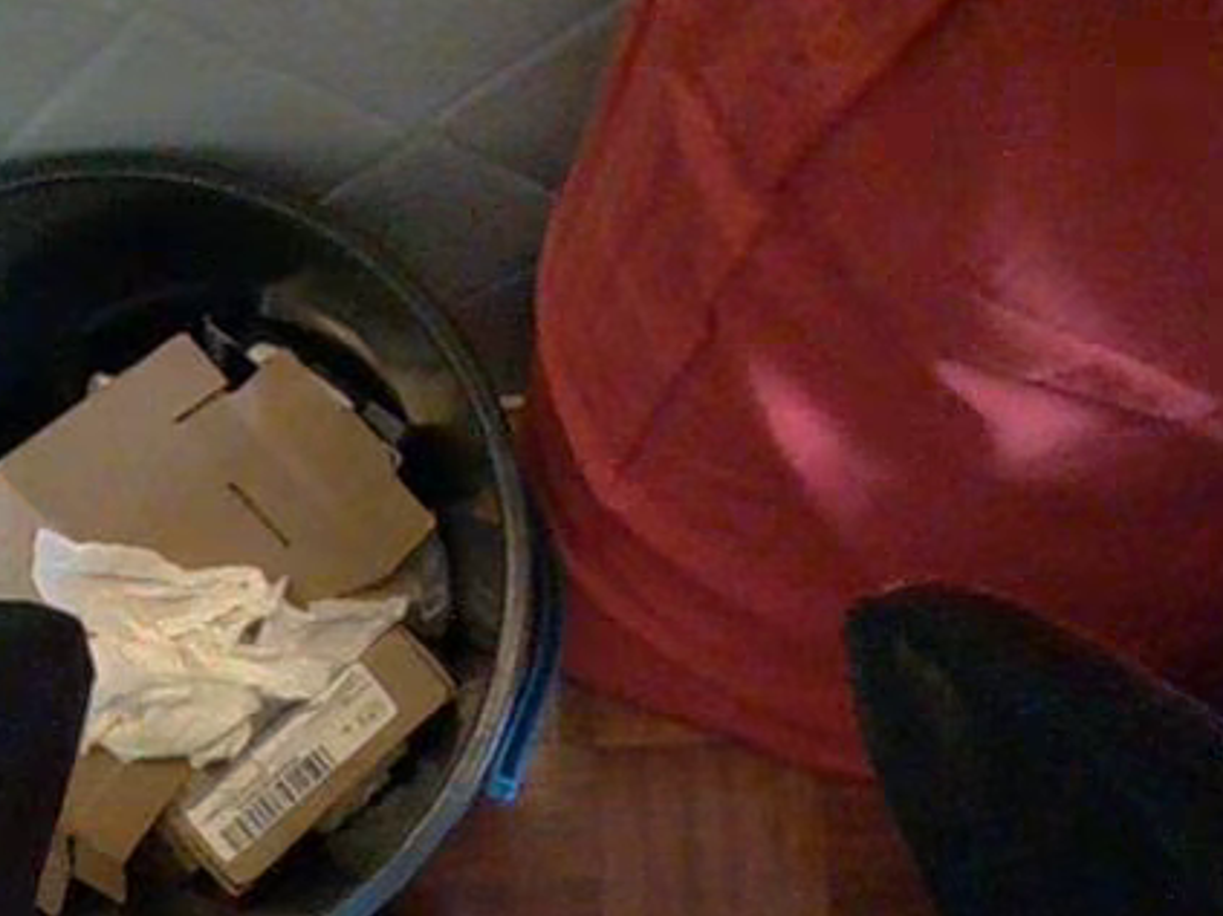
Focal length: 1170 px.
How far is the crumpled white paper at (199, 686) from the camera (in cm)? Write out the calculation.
Physical size ≈ 8.0 cm
Edge pixels: (187, 757), (222, 566)
Apparent size = √((222 − 187)² + (757 − 566)²) = 194 px
Depth = focal length × physical size ÷ apparent size = 1170 × 8.0 ÷ 194 = 48.2 cm
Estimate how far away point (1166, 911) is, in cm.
6.5
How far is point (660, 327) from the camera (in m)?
0.275
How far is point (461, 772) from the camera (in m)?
0.358
